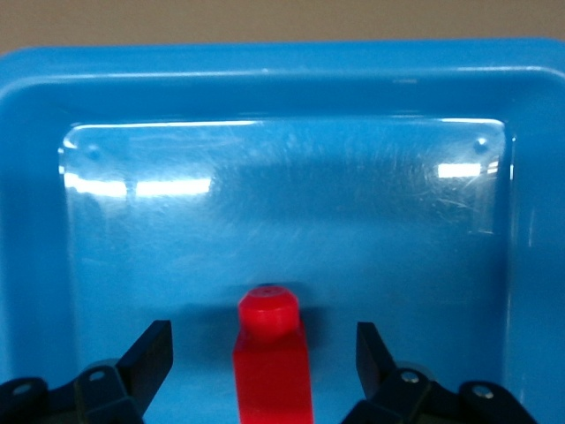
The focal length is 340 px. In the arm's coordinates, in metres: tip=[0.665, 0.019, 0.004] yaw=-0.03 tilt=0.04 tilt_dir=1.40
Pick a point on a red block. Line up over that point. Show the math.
Red block: pixel (272, 352)
Spot straight below the gripper: (263, 345)
Gap right in the picture ≈ 0.006 m
Gap up in the picture ≈ 0.007 m, ignoring height (the point only appears below the landing spot because of the viewpoint)
Picture right, in the arm's axes = (cos(yaw), sin(yaw)) = (cos(-0.03), sin(-0.03)) = (1.000, -0.030)
Picture up, in the arm's axes = (-sin(yaw), cos(yaw)) = (0.030, 1.000)
Move = gap right × picture right + gap up × picture up = 0.006 × (1.000, -0.030) + 0.007 × (0.030, 1.000) = (0.006, 0.007) m
Goal = tip + move = (0.665, 0.019) + (0.006, 0.007) = (0.671, 0.026) m
Length of the move = √(0.006² + 0.007²) = 0.009 m
Lined up before moving (within 0.02 m)? 0.009 < 0.02, so yes
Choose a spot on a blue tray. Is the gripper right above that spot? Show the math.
Blue tray: pixel (35, 220)
Spot straight below the gripper: (263, 345)
Gap right in the picture ≈ -0.099 m
Gap up in the picture ≈ 0.063 m
Picture right, in the arm's axes = (cos(yaw), sin(yaw)) = (cos(-0.03), sin(-0.03)) = (1.000, -0.030)
Picture up, in the arm's axes = (-sin(yaw), cos(yaw)) = (0.030, 1.000)
Move = gap right × picture right + gap up × picture up = -0.099 × (1.000, -0.030) + 0.063 × (0.030, 1.000) = (-0.097, 0.066) m
Goal = tip + move = (0.665, 0.019) + (-0.097, 0.066) = (0.568, 0.085) m
Length of the move = √((-0.097)² + 0.066²) = 0.117 m
Lined up (within 0.02 m)? 0.117 ≥ 0.02, so no
